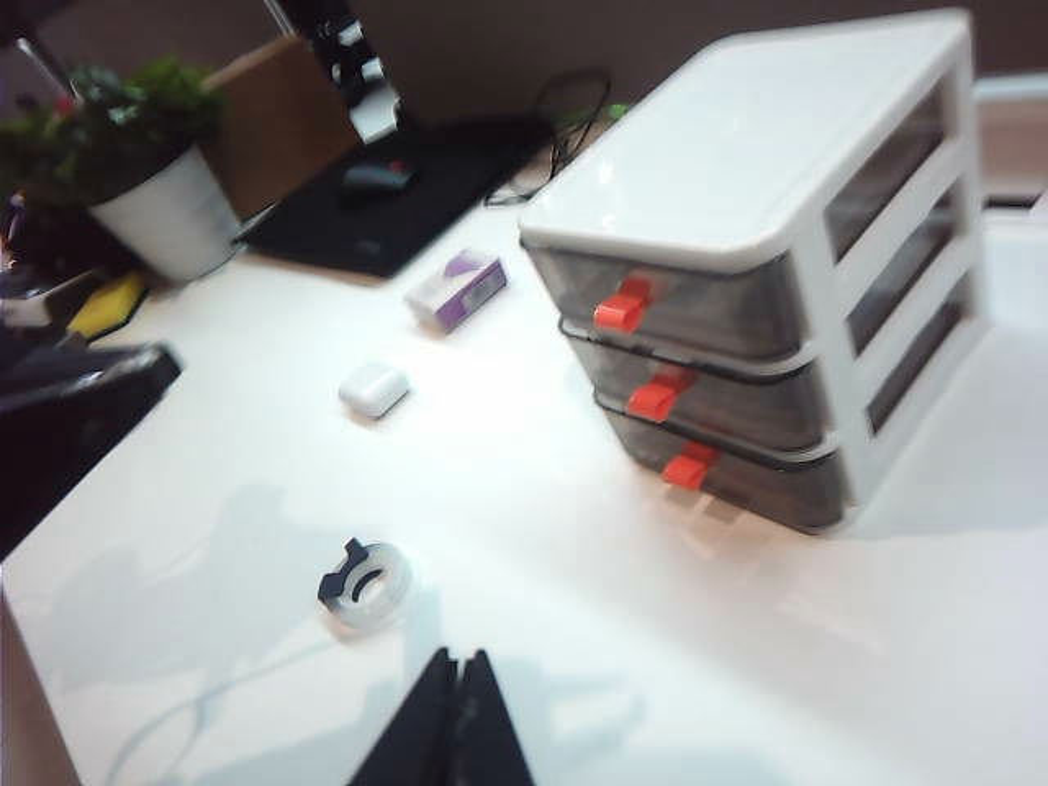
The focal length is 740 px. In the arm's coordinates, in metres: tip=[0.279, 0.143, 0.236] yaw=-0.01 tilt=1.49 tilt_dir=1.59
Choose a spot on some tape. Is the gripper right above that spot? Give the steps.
Tape: pixel (365, 585)
Where the gripper would land: below the picture
Offset right in the picture: about -0.176 m
Offset up in the picture: about 0.220 m
Picture right, in the arm's axes = (cos(yaw), sin(yaw)) = (cos(-0.01), sin(-0.01)) = (1.000, -0.010)
Picture up, in the arm's axes = (-sin(yaw), cos(yaw)) = (0.010, 1.000)
Move = offset right * picture right + offset up * picture up = -0.176 * (1.000, -0.010) + 0.220 * (0.010, 1.000) = (-0.174, 0.222) m
Goal = tip + move = (0.279, 0.143) + (-0.174, 0.222) = (0.105, 0.365) m
Length of the move = sqrt((-0.174)^2 + 0.222^2) = 0.282 m
Lined up (within 0.02 m)? 0.282 >= 0.02, so no
